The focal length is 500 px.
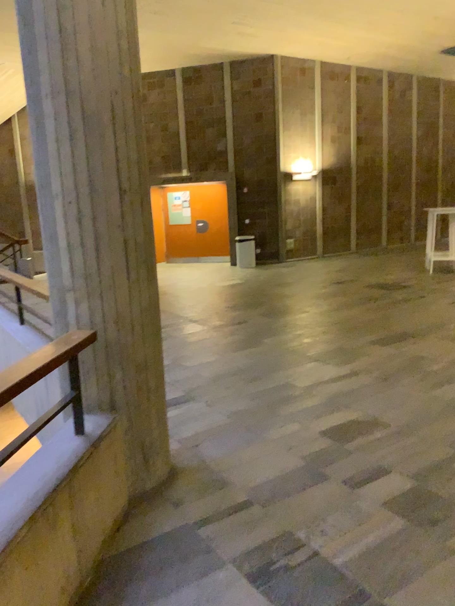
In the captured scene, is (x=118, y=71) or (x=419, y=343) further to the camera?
(x=419, y=343)

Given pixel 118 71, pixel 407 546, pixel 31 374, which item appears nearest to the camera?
pixel 31 374

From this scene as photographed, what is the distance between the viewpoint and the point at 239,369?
14.7 feet

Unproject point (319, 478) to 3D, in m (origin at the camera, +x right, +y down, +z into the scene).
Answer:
(0.49, 0.96, 2.66)

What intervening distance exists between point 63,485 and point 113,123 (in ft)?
5.01

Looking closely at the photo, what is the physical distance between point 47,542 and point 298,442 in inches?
67.4

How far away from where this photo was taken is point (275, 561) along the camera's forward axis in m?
2.06

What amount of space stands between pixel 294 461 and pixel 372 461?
43 cm

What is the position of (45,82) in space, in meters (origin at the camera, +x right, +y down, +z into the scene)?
(-0.79, -0.93, 2.20)

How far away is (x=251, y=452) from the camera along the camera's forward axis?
298 centimetres

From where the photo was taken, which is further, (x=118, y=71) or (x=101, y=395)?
(x=101, y=395)

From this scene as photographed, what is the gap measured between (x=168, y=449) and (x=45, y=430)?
3.12 ft

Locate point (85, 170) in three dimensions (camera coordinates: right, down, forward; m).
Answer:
(-0.63, -0.56, 2.24)

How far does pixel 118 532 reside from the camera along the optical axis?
7.51 feet

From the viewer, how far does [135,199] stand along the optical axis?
235cm

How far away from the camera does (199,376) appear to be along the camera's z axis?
4.37 m

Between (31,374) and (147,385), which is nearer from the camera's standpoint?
(31,374)

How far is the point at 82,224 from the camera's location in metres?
2.28

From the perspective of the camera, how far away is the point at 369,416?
133 inches

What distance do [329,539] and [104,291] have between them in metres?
1.49

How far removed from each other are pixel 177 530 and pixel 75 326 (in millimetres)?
1041

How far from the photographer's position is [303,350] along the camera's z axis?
16.2 feet

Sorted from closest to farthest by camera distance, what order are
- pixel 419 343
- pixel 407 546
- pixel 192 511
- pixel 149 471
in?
pixel 407 546 → pixel 192 511 → pixel 149 471 → pixel 419 343
